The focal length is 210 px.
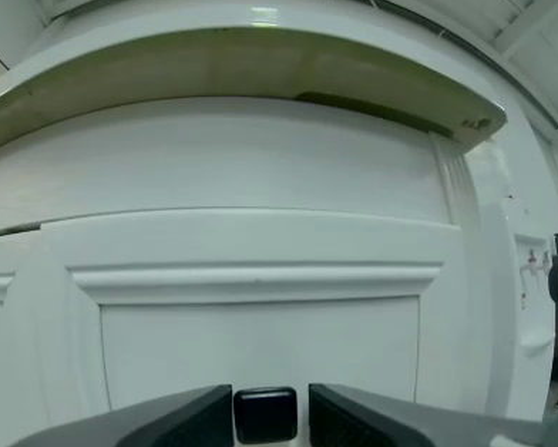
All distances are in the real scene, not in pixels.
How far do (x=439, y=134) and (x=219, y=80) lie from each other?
0.619ft

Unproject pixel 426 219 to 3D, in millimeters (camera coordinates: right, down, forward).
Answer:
(113, -7, 151)

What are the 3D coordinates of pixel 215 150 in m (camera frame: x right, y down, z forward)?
(-0.039, -0.047, 0.134)

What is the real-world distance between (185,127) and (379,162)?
13.5 cm

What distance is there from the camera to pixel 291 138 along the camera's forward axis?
0.145m

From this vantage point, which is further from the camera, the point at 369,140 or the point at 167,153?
the point at 369,140

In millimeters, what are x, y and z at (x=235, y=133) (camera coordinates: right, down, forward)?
(-27, -60, 140)

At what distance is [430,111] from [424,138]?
25mm

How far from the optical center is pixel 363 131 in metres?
0.158

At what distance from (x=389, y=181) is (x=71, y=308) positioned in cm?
23.7

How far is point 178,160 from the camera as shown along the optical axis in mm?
129

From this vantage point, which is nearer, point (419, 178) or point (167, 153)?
point (167, 153)

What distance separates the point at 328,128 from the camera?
0.502ft

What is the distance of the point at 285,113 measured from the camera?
150 millimetres

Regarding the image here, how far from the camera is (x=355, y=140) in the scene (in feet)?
0.508

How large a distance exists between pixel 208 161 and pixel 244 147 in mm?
24

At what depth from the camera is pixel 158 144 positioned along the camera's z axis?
13.0 cm

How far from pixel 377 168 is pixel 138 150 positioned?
6.39 inches

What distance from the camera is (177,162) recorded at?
0.128 metres

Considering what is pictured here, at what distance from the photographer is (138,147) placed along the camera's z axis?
12.7 cm
